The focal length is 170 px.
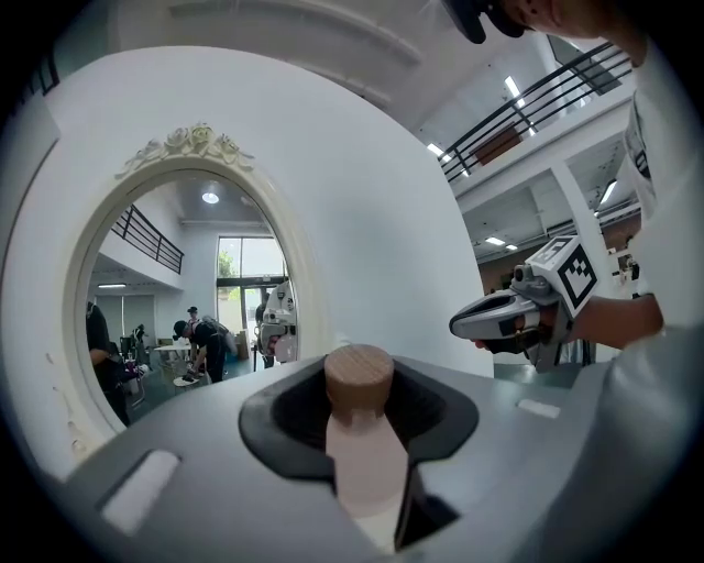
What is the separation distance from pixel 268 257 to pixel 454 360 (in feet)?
1.951

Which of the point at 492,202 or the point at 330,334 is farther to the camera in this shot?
the point at 492,202

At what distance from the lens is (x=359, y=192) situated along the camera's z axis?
0.409 meters

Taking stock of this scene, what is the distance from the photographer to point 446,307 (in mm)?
487

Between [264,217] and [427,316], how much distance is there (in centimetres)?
45.1

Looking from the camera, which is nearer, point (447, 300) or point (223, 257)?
point (223, 257)

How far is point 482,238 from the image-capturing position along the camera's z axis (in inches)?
148.19

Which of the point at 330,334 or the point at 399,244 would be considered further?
the point at 399,244

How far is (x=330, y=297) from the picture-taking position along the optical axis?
313 millimetres

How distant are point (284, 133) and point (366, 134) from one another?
0.325 m

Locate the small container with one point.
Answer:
[362, 462]

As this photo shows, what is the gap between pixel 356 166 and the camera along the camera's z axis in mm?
431

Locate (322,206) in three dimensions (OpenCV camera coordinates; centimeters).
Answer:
(-6.8, -16.4, 34.7)

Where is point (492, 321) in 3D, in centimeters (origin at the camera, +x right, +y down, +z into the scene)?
(15.6, 4.7, 15.3)

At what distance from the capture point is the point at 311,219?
0.327 meters

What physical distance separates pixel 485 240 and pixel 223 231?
540.5 centimetres

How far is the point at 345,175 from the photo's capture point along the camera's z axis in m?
0.401

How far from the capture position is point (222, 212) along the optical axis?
0.238 meters
